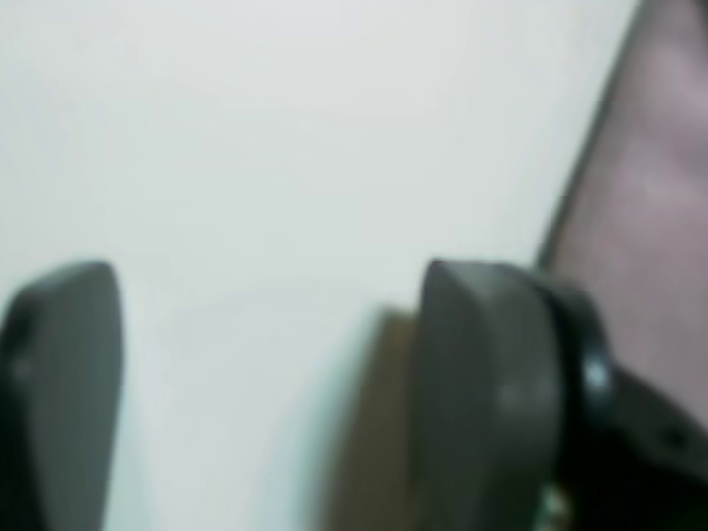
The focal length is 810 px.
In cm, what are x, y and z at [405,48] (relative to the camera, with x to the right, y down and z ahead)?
(0.7, -3.1, 12.2)

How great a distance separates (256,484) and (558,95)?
76 millimetres

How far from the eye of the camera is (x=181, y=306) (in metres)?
0.118

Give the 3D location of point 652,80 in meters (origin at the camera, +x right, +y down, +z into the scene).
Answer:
(0.046, -0.028, 0.134)

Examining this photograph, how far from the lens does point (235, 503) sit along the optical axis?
123 millimetres

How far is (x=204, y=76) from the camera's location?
0.376 feet

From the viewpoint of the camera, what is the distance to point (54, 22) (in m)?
0.110

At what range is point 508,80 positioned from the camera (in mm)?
127

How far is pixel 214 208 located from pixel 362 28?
0.108ft

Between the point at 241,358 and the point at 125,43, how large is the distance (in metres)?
0.047

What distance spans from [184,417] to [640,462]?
2.67 inches

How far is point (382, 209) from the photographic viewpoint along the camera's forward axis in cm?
12.3

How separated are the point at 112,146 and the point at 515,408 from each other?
6.8 centimetres

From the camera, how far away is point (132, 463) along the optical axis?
0.119 m

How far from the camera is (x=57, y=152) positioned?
0.365ft

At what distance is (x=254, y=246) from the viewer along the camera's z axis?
11.9cm

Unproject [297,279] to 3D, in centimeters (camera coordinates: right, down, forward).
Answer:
(-0.9, 0.2, 12.1)
